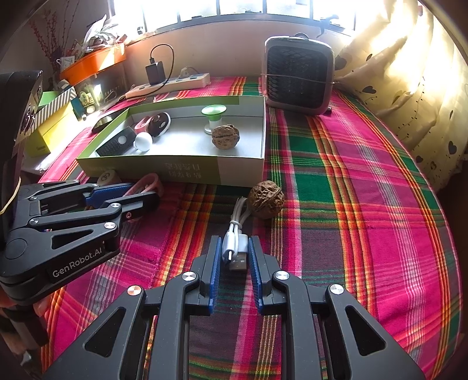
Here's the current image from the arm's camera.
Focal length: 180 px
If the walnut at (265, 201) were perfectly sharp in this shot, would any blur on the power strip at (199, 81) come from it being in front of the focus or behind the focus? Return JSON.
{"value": "behind the focus"}
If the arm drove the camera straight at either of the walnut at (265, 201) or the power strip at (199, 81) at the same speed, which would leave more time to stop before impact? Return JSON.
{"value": "the power strip"}
